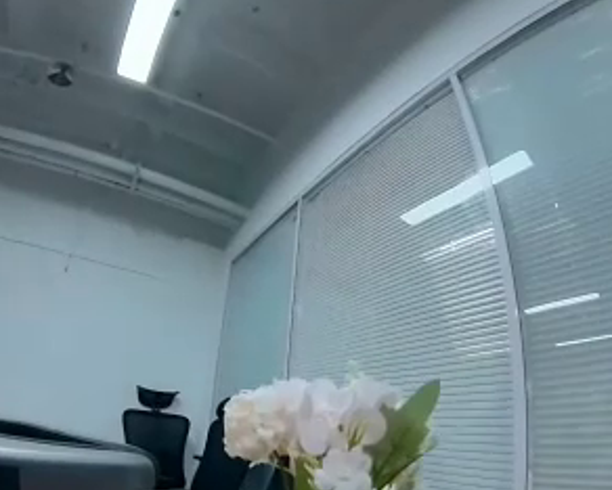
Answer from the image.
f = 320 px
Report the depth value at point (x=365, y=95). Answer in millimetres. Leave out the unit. 1841
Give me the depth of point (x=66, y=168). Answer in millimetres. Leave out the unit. 2222
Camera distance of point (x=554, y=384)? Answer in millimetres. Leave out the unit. 581
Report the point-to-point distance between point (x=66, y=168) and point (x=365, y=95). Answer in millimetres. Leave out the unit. 2228
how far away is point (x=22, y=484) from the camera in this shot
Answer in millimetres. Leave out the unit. 58
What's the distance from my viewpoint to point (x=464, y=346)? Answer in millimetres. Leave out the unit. 818
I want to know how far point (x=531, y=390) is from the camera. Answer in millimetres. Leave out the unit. 615
